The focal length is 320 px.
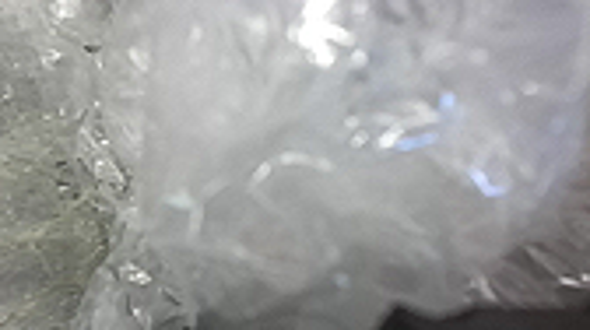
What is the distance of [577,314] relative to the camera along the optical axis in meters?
0.058
